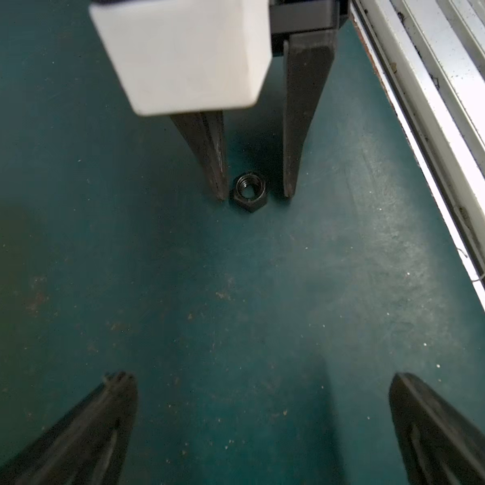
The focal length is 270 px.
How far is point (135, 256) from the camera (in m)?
0.175
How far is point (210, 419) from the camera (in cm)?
14.3
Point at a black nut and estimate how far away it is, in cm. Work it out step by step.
Pixel: (252, 180)
Opposite edges: (240, 175), (259, 208)
Apparent span = sqrt((259 - 240)**2 + (208 - 175)**2) = 38 px
Real span ~ 2.4 cm
Depth = focal length * real span / apparent span = 270 * 2.4 / 38 = 17.1 cm
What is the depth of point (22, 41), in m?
0.252
